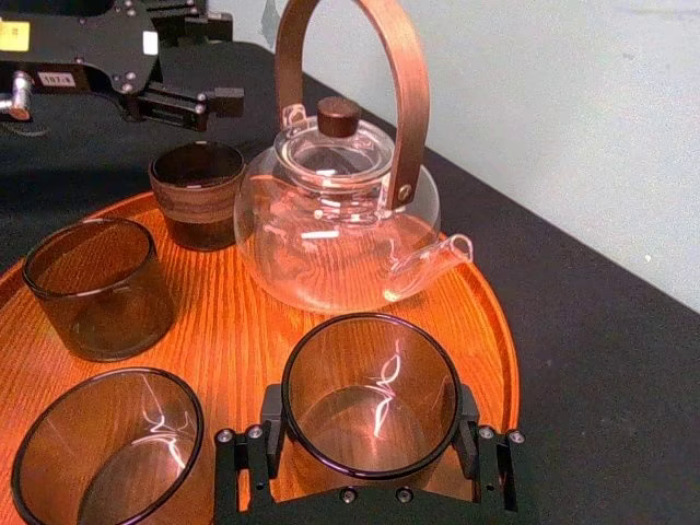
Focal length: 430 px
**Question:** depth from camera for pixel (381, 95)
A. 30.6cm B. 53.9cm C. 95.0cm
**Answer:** B

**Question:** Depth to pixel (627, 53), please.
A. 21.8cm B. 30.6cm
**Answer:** B

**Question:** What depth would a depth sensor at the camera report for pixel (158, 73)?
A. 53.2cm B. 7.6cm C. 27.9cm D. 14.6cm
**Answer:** C

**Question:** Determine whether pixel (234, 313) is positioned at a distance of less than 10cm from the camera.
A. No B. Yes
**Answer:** A

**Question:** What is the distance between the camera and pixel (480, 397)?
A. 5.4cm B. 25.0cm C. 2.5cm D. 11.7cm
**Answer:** B

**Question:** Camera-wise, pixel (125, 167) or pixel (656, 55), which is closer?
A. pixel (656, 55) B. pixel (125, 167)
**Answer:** A

